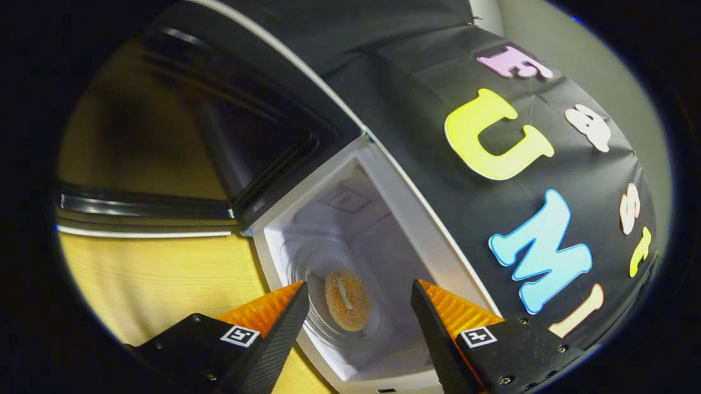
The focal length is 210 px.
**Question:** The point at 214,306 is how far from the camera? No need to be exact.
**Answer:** 162 millimeters.

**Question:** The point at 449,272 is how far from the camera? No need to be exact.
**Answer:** 137 millimeters.

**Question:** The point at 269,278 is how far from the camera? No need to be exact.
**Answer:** 239 millimeters.

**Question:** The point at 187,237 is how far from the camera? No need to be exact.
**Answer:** 190 millimeters.

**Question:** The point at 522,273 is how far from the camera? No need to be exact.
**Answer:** 389 millimeters.

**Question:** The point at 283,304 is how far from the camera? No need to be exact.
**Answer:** 108 millimeters.

